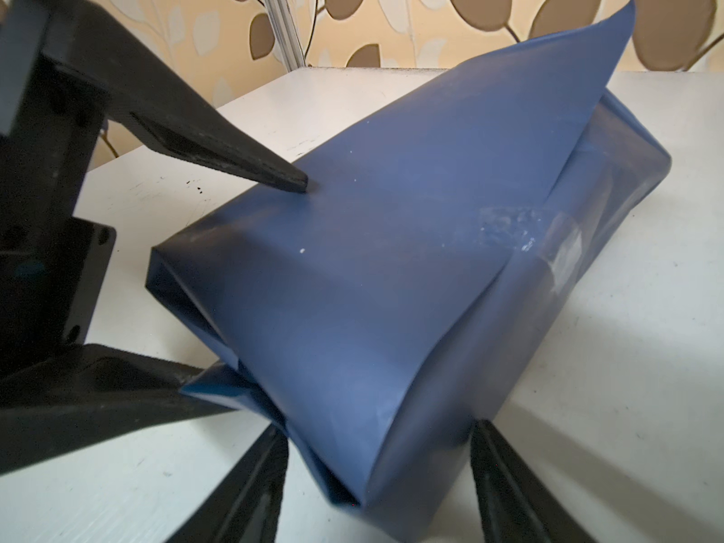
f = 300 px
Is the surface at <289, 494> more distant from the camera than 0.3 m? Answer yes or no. no
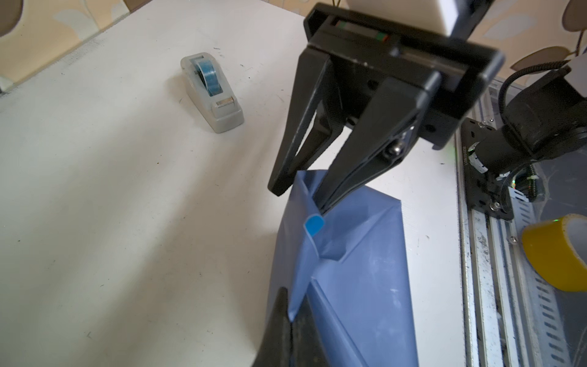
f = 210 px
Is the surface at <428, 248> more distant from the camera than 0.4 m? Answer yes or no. no
